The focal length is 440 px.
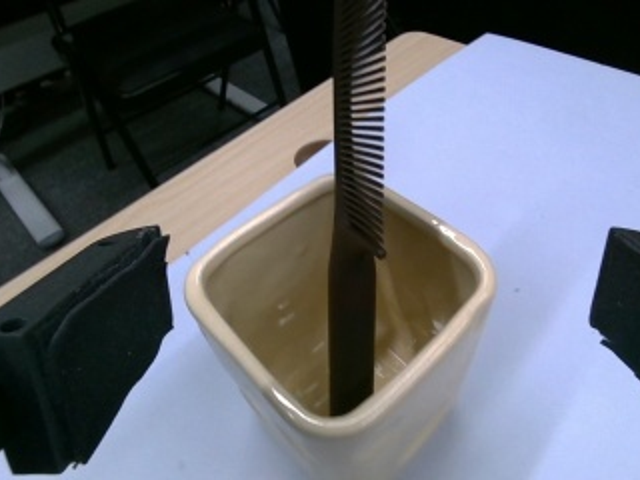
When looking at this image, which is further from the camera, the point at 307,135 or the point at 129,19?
the point at 129,19

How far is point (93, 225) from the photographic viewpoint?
1.287 meters

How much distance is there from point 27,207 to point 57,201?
0.272 ft

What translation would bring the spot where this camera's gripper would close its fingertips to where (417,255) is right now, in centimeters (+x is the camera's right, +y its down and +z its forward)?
(2.0, -0.2, 5.5)

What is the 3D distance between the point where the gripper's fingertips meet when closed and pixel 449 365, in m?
0.047

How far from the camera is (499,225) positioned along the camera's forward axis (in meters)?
0.289

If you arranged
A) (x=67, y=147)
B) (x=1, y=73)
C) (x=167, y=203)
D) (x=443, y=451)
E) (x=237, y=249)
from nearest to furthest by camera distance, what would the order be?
(x=237, y=249) < (x=443, y=451) < (x=167, y=203) < (x=1, y=73) < (x=67, y=147)

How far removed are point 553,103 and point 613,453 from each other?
0.294m

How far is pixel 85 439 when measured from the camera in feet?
0.223

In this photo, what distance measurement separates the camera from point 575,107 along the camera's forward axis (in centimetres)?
36.6

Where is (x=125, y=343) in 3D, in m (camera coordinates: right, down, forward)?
(-0.034, 0.018, 0.079)

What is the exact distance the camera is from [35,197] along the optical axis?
133.3 centimetres

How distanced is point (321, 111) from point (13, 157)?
59.62 inches

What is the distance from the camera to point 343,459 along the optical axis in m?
0.127

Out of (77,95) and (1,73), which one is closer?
(1,73)

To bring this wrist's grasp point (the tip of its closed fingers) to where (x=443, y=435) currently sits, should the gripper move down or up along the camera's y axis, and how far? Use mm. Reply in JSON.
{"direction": "down", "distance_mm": 88}

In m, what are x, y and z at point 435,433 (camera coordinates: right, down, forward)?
(0.057, 0.095, 0.209)

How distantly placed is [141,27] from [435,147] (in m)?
1.005

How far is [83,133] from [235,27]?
0.838m

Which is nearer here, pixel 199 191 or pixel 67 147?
pixel 199 191

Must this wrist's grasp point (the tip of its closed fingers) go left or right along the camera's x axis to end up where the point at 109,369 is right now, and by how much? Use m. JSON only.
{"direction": "left", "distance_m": 0.052}

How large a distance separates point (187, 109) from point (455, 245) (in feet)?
5.296

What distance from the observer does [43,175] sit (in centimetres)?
145.6

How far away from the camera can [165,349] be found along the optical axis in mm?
256

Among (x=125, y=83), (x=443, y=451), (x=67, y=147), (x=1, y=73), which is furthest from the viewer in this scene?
(x=67, y=147)

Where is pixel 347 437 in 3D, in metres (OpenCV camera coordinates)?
(0.007, 0.051, 0.111)

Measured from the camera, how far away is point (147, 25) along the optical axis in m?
1.085
